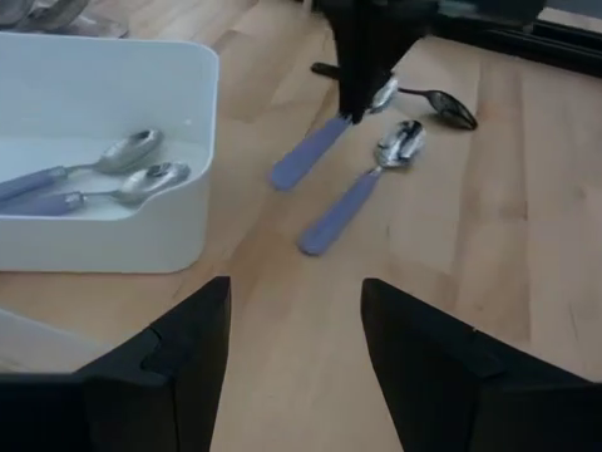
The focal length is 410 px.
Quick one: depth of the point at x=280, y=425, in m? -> It's about 0.199 m away.
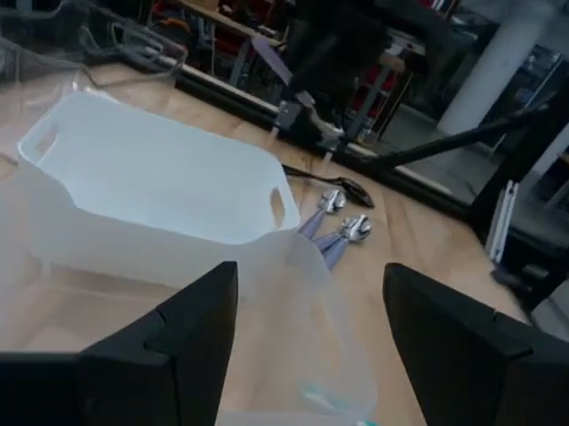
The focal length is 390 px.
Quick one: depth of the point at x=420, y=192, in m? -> It's about 0.730 m away.
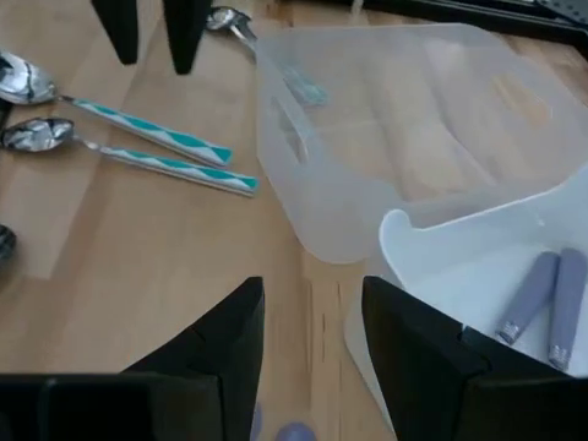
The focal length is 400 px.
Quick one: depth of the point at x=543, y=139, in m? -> It's about 0.383 m away.
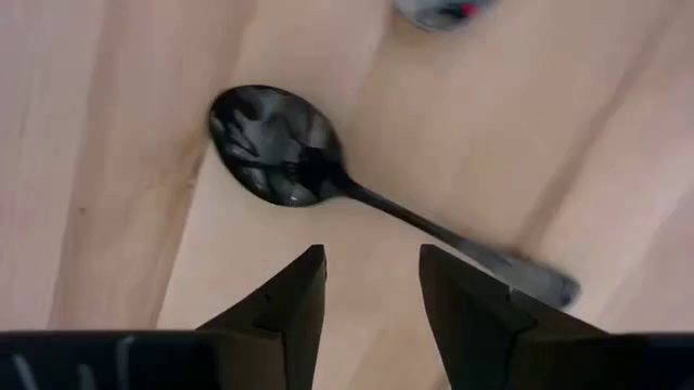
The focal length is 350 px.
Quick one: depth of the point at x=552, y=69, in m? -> It's about 0.125 m away.
